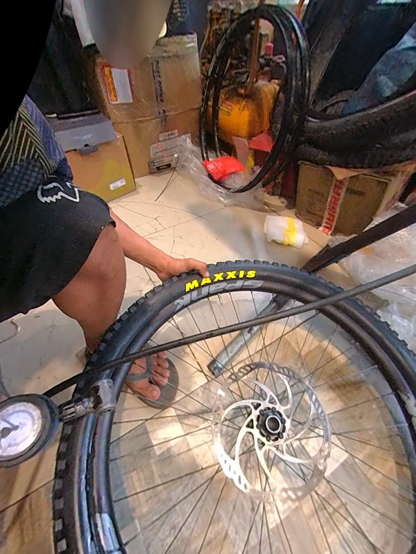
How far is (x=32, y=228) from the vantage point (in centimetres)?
23.3

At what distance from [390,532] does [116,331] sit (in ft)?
1.958

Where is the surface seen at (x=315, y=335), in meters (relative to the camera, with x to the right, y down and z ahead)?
(0.290, 0.157, 0.638)

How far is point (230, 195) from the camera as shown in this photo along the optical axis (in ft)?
3.434

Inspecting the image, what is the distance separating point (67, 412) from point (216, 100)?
1330mm

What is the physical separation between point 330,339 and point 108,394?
0.555m

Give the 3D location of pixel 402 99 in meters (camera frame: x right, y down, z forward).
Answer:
(0.455, -0.416, 0.556)

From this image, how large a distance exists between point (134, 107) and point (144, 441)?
1166mm

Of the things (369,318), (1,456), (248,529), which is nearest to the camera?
(1,456)

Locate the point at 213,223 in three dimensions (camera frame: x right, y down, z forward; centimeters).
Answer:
(2.5, -22.5, 100.5)

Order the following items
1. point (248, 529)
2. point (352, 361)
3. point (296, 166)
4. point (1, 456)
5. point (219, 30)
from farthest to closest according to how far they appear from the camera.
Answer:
point (219, 30) → point (296, 166) → point (352, 361) → point (248, 529) → point (1, 456)

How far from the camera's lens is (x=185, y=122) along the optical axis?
110.4cm

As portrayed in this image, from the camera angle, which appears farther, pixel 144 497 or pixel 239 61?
pixel 239 61

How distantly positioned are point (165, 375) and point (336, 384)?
404mm

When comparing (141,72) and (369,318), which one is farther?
(141,72)

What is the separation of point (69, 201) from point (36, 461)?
0.542 m

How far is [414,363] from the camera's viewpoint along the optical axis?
47.9 centimetres

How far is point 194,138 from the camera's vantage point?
1.192 meters

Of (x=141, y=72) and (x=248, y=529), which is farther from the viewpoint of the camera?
(x=141, y=72)

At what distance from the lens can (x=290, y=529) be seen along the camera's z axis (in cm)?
41.1

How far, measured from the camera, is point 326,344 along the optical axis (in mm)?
620

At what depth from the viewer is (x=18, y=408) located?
248mm

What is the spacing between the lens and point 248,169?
1.195m
